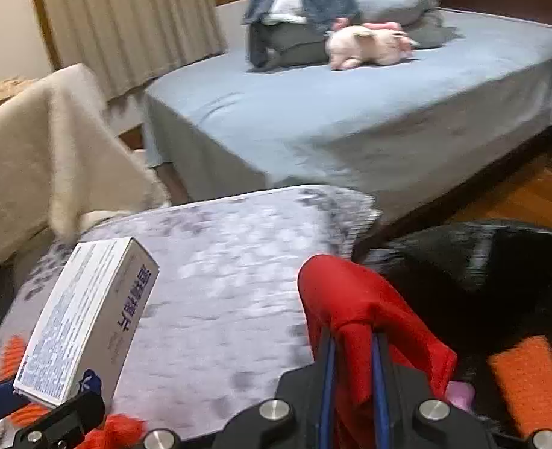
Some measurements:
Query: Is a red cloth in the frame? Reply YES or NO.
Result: YES
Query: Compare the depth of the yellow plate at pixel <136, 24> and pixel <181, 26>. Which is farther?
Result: The camera can't see the yellow plate from here.
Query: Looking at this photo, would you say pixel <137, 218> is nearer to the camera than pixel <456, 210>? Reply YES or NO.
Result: YES
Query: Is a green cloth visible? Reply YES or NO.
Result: NO
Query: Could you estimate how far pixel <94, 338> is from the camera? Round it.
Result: 16 centimeters
